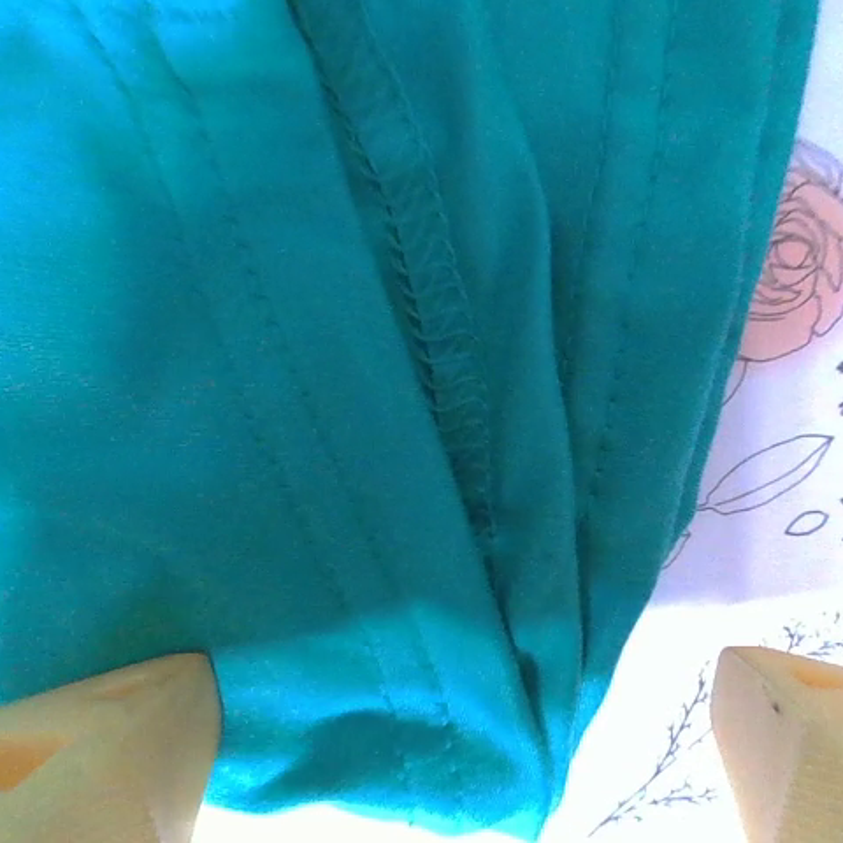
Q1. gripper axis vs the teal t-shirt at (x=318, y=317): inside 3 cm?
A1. No.

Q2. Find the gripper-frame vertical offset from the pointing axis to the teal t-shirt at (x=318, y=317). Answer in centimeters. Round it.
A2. 5 cm up.

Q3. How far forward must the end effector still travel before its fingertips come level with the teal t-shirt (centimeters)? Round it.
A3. ~1 cm.

